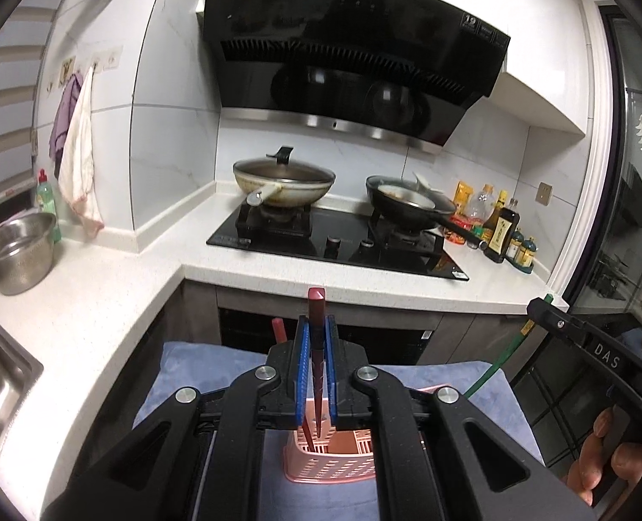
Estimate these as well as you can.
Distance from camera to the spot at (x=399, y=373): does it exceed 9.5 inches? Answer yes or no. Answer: Yes
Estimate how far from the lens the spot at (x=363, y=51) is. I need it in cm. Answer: ~55.0 centimetres
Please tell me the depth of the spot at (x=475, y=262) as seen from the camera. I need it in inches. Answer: ~33.6 inches
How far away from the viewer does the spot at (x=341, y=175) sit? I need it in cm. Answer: ~103.8 centimetres
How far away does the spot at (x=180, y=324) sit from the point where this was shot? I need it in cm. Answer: ~59.0 centimetres
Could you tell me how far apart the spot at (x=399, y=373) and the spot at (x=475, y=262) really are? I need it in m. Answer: ~0.625 metres
